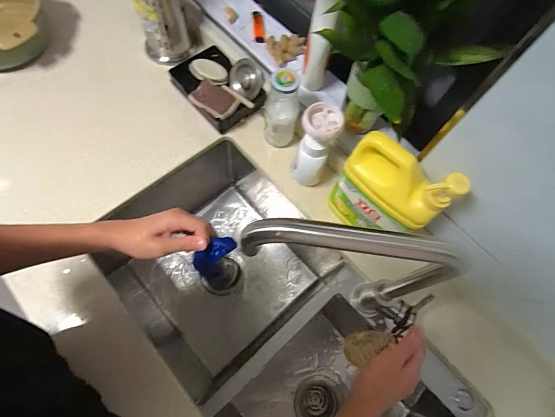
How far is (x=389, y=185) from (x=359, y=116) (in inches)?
7.51

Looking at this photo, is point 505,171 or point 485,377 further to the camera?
point 485,377

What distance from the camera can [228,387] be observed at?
495mm

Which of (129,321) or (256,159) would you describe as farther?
(256,159)

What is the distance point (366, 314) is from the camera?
1.837 ft

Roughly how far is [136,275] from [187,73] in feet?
1.569

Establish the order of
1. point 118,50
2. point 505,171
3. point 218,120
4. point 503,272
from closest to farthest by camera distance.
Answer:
point 505,171
point 503,272
point 218,120
point 118,50

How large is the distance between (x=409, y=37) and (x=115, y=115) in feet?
2.042

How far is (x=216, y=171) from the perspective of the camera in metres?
0.806

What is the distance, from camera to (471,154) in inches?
16.15

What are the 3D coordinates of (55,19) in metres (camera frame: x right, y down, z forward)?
(-0.519, -0.441, 0.722)

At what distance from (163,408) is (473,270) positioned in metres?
0.539

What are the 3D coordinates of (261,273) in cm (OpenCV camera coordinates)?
(-4.0, 16.4, 77.7)

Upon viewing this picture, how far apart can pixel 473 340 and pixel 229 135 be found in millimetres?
602

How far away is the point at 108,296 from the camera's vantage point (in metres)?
0.533

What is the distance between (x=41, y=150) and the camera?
2.146ft

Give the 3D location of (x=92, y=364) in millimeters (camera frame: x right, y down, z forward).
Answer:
(-285, 240, 476)

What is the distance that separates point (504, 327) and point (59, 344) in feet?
2.365

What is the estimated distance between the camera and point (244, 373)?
0.507 meters

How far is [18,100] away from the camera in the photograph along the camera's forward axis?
2.252 feet

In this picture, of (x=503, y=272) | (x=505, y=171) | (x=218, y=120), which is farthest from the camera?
(x=218, y=120)

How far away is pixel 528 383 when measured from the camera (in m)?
0.499

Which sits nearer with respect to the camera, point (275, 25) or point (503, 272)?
point (503, 272)
